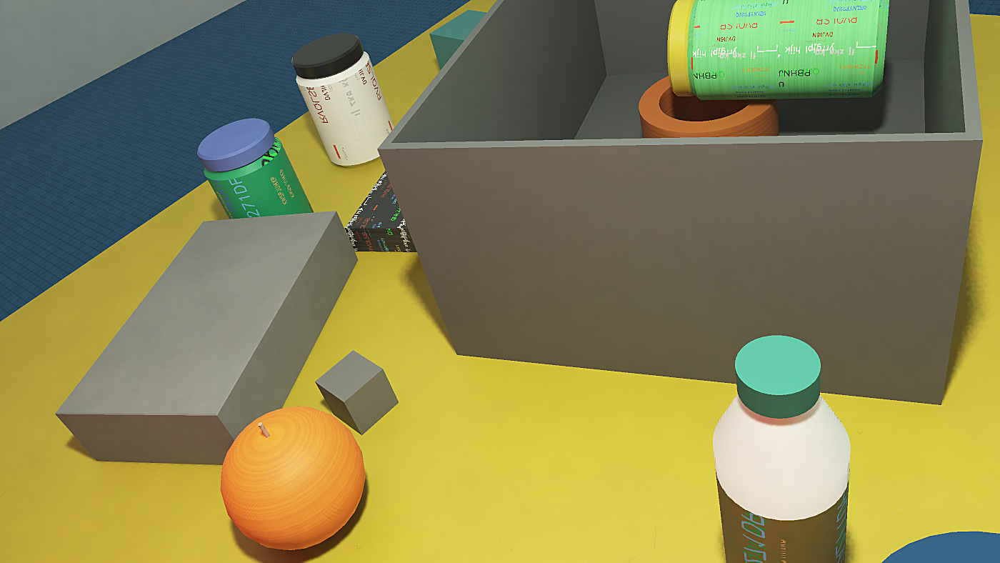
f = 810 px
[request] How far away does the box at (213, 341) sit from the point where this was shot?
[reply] 56.0cm.
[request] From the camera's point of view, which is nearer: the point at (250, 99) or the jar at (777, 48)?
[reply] The jar at (777, 48).
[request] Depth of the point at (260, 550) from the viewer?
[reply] 48.1cm.
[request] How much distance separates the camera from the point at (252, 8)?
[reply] 371.0cm.
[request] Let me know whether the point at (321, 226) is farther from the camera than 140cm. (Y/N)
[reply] N.
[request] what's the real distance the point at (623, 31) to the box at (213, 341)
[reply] 48.5cm.
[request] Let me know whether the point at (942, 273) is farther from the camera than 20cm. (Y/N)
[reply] Y.
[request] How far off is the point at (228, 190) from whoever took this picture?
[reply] 67.0cm.
